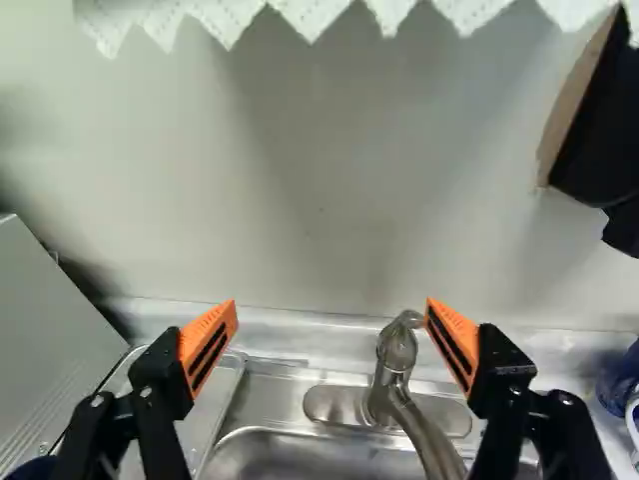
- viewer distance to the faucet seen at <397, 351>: 0.27m
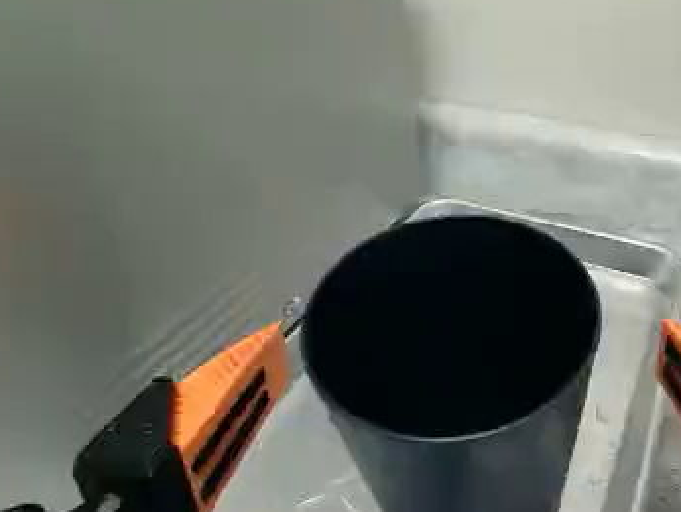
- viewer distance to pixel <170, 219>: 0.25m
